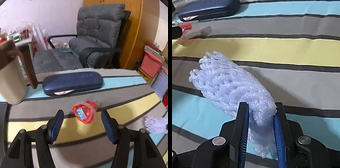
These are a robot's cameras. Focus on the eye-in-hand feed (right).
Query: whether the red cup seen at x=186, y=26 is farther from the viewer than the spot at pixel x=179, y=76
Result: yes
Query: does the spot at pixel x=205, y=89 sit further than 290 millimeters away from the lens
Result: no
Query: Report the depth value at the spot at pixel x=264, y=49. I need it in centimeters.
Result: 21.3
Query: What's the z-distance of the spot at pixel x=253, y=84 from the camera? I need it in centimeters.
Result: 14.2
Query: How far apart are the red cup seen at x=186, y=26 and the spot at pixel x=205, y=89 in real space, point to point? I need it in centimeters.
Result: 16.5
